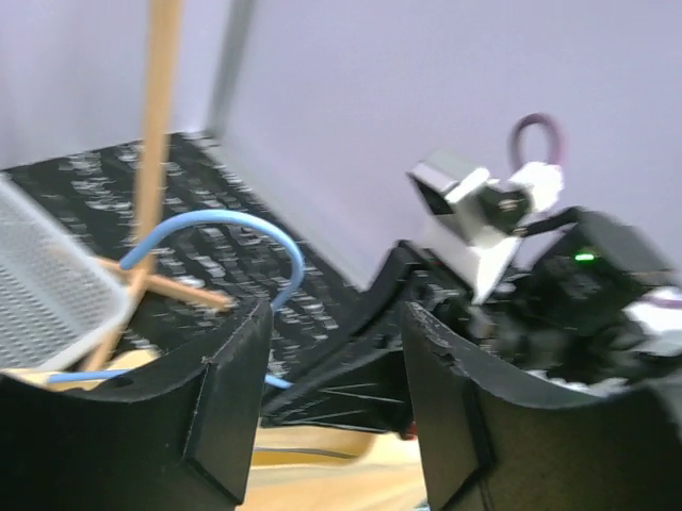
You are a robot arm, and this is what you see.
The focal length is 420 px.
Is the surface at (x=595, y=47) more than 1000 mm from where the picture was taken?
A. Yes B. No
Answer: B.
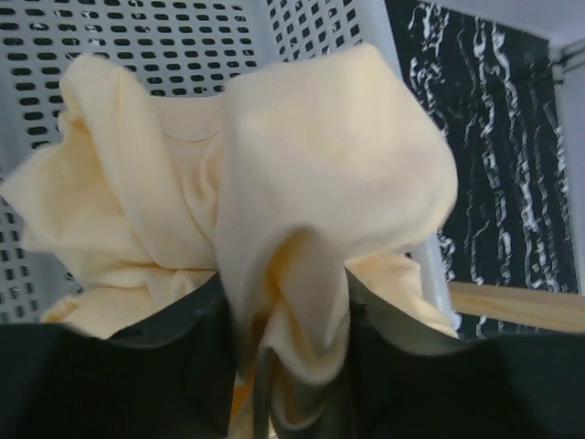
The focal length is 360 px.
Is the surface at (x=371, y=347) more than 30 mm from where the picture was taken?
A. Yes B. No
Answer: A.
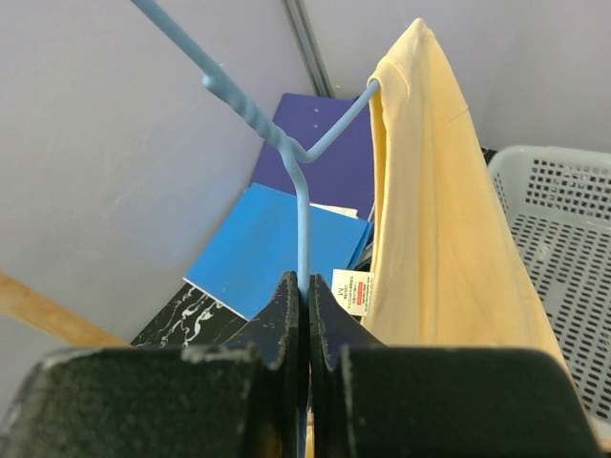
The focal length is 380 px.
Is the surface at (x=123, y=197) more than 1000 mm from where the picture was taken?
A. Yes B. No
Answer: B.
